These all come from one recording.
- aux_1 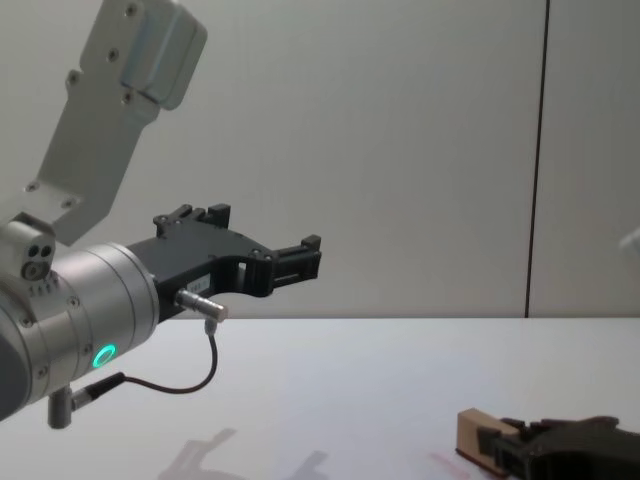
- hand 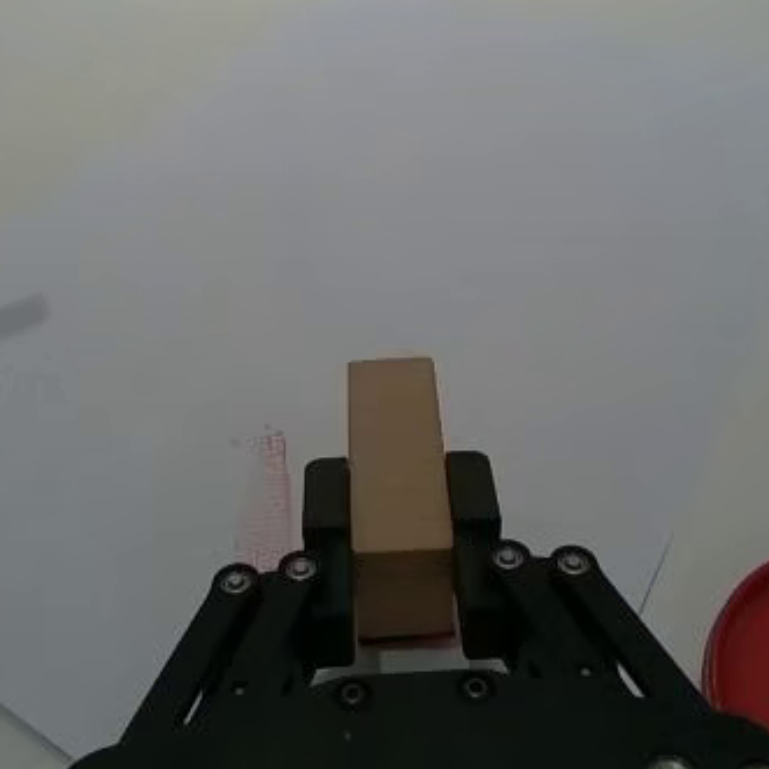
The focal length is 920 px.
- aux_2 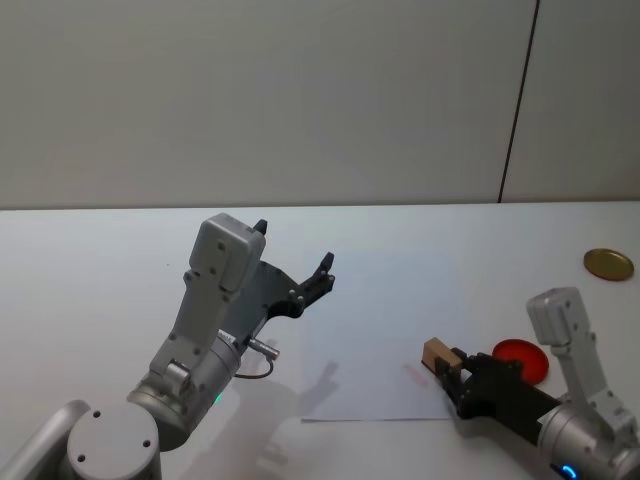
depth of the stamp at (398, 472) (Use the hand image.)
It's about 17cm away.
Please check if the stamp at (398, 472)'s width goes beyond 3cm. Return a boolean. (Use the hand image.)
false
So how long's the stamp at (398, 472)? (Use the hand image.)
Looks like 5cm.
